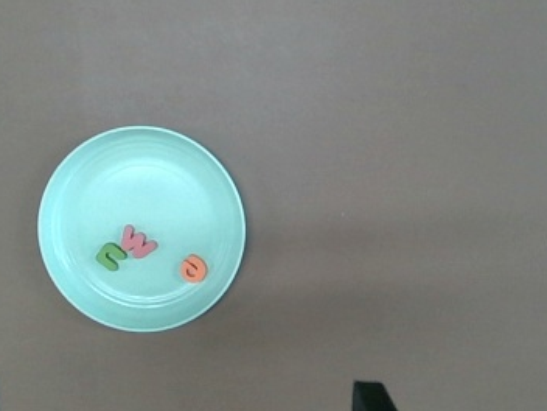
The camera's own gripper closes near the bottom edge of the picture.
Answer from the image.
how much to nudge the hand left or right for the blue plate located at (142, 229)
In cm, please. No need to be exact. Left 6 cm.
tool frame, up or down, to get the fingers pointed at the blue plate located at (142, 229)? Down.
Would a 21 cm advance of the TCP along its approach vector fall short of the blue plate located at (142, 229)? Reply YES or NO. YES.
